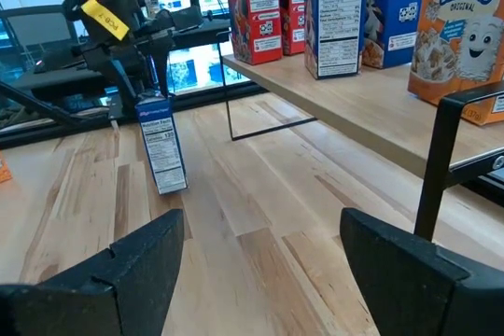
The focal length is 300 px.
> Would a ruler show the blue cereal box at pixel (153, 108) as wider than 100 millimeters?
no
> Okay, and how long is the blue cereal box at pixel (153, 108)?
Based on the photo, the length of the blue cereal box at pixel (153, 108) is estimated at 122 millimeters.
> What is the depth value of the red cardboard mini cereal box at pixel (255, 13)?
From the viewpoint of this photo, the red cardboard mini cereal box at pixel (255, 13) is 355 millimeters away.
